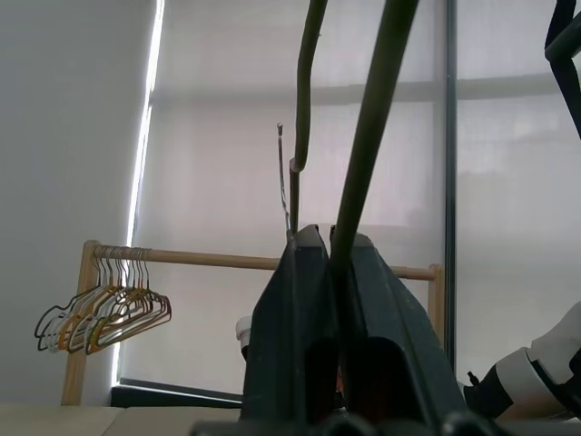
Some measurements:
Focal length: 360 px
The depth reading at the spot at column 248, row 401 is 2.4 inches.
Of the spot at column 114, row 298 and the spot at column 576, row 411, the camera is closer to the spot at column 576, row 411.
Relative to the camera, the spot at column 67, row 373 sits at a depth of 30.5 inches.
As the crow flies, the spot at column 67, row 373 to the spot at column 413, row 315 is 36.6 inches.
